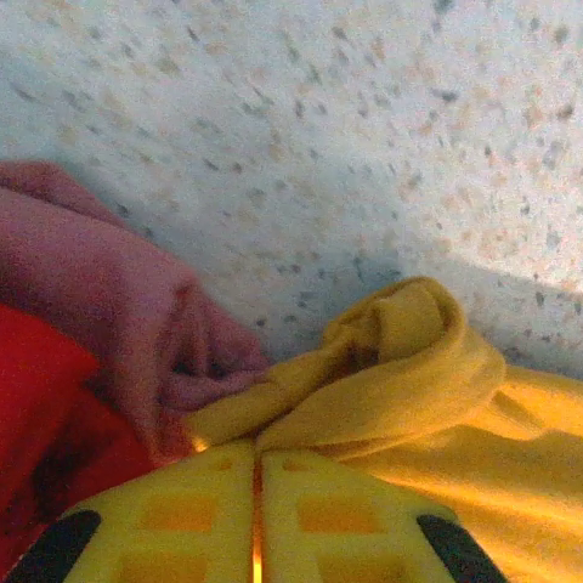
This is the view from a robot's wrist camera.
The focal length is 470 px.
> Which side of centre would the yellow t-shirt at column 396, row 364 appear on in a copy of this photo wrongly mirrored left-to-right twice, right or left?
right
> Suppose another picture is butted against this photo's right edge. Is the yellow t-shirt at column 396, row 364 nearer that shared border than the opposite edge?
yes
